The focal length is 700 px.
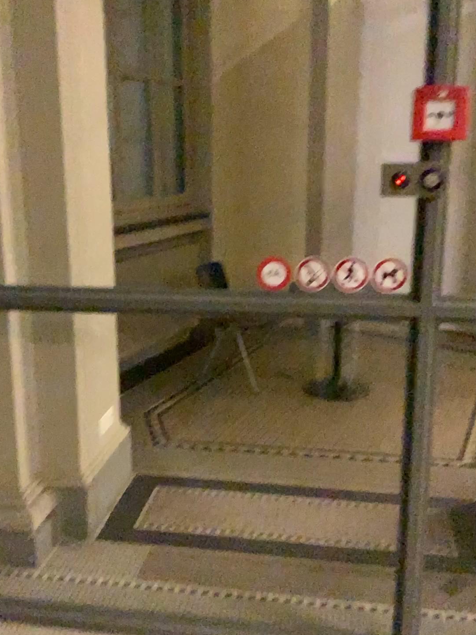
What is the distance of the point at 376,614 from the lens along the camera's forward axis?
248 cm

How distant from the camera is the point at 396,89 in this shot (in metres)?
1.87

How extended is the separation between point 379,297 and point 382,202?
0.27m

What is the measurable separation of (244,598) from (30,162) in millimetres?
1818

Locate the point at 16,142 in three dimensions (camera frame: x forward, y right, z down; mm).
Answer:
(2629, -842, -666)

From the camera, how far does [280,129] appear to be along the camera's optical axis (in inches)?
77.1

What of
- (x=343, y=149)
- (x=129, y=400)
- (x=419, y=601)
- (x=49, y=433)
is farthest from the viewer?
(x=129, y=400)

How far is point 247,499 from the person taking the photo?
3.22m

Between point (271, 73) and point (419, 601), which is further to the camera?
point (419, 601)

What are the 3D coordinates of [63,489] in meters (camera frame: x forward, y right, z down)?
(2.93, -0.74, 0.72)

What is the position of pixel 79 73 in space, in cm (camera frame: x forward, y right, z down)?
(268, -62, -95)

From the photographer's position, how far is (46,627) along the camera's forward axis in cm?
238

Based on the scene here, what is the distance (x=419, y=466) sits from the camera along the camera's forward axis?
215 centimetres

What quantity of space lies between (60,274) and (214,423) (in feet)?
5.19

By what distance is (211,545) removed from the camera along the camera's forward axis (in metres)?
2.90

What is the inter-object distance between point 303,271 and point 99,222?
3.83 ft

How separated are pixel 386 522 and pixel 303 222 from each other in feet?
5.01

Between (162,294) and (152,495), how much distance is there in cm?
151

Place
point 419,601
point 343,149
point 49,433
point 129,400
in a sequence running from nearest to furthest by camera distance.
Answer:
point 343,149, point 419,601, point 49,433, point 129,400

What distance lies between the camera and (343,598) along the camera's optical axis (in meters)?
2.57

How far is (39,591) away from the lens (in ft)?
8.24

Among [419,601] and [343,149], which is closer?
[343,149]
